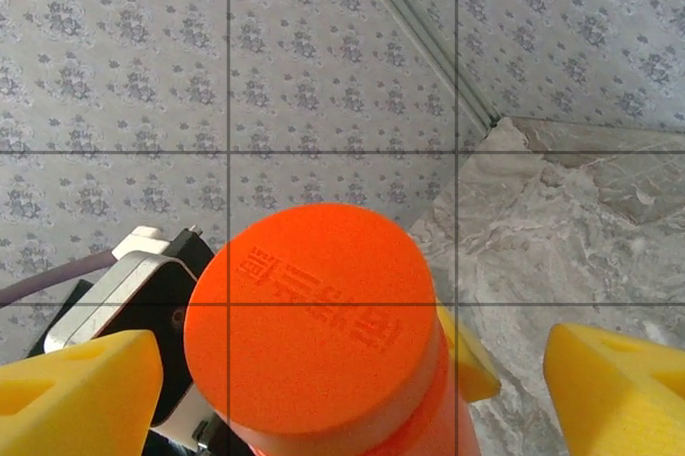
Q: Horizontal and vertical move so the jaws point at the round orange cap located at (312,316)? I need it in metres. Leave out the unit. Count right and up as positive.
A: (-0.007, 0.013)
